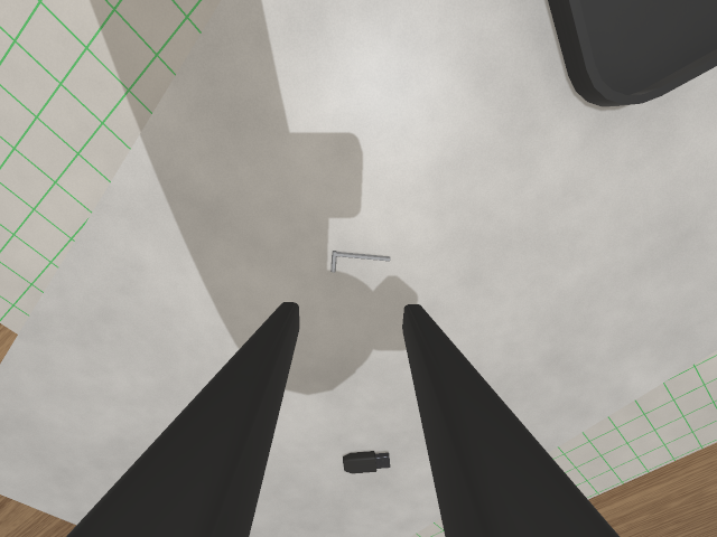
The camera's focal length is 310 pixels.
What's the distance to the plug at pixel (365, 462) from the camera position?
25 cm
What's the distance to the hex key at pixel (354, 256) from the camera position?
19 cm
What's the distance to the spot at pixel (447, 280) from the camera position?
20 cm
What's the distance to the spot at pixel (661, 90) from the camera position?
14 cm
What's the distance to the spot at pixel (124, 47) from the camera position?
15 cm
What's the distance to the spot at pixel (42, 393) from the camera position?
23 cm
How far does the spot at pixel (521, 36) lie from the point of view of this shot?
15 cm
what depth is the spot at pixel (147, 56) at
15 cm
